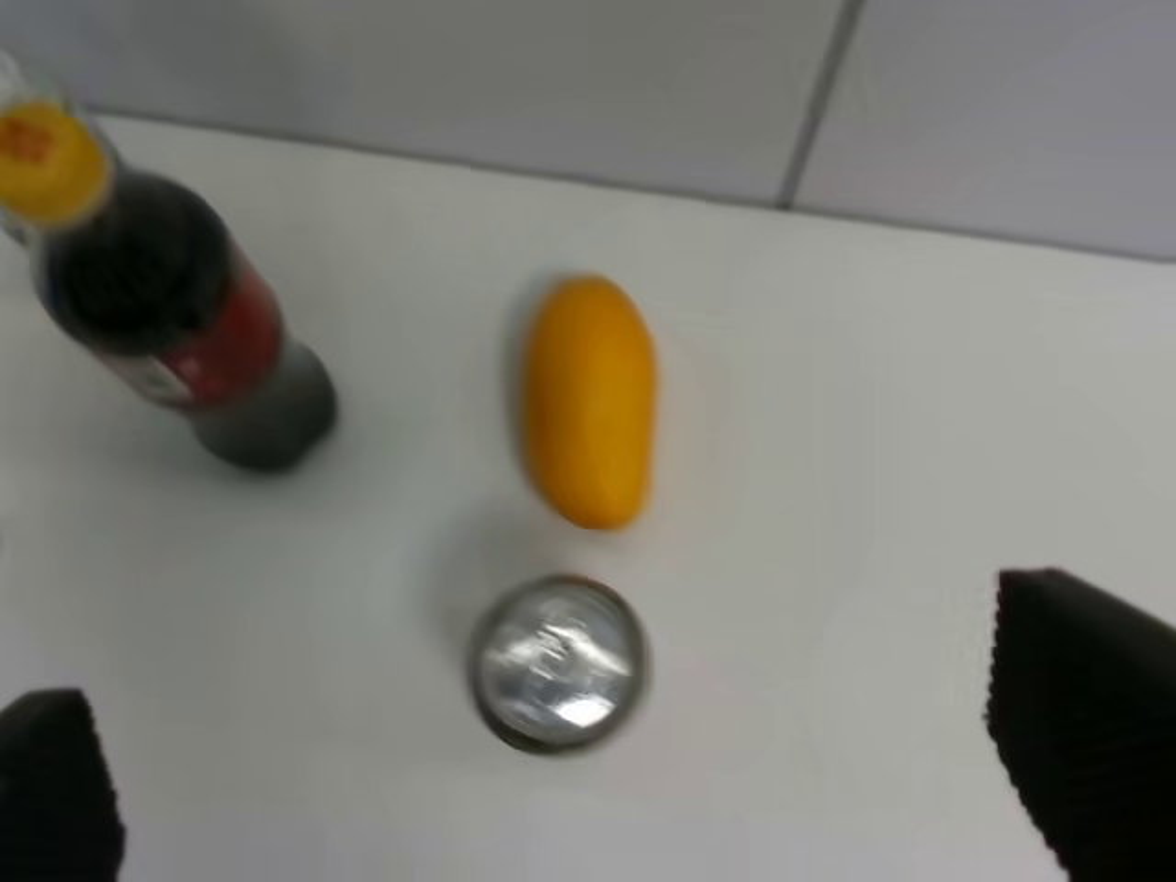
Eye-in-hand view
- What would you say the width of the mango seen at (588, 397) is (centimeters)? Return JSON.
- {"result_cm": 6.2}
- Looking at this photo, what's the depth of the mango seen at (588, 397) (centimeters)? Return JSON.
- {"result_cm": 48.2}
